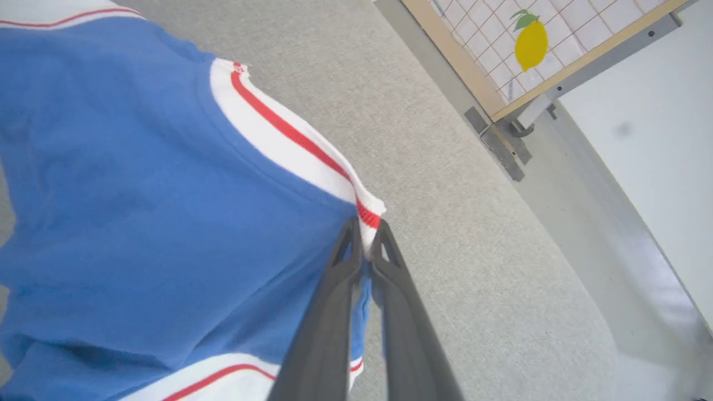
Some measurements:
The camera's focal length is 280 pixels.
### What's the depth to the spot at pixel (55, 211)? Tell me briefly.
The distance from the camera to the spot at pixel (55, 211) is 4.9in.

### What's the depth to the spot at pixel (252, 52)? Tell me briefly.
The distance from the camera to the spot at pixel (252, 52) is 9.2in.

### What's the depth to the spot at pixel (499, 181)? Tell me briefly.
The distance from the camera to the spot at pixel (499, 181) is 12.0in.

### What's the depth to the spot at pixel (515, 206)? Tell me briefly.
The distance from the camera to the spot at pixel (515, 206) is 12.0in.

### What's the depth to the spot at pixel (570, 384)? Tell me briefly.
The distance from the camera to the spot at pixel (570, 384) is 10.7in.

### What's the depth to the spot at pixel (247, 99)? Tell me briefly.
The distance from the camera to the spot at pixel (247, 99) is 5.6in.

